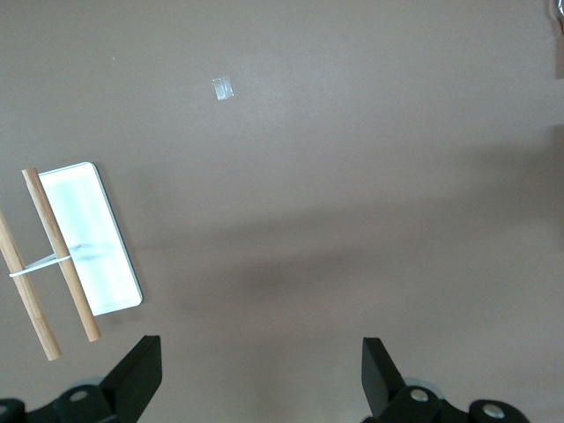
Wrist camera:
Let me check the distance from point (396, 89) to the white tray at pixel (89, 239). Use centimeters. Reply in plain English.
The Euclidean distance from point (396, 89) to the white tray at pixel (89, 239) measures 52.9 centimeters.
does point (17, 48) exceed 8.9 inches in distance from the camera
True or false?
true
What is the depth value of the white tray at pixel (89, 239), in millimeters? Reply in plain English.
The white tray at pixel (89, 239) appears at a camera distance of 539 millimeters.
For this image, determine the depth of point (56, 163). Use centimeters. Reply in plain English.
Along the camera's viewing axis, point (56, 163) is 51.9 centimeters out.
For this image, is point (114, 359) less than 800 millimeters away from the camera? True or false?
true
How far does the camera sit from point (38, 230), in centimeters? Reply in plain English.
From the viewpoint of this photo, point (38, 230) is 53.9 centimeters away.
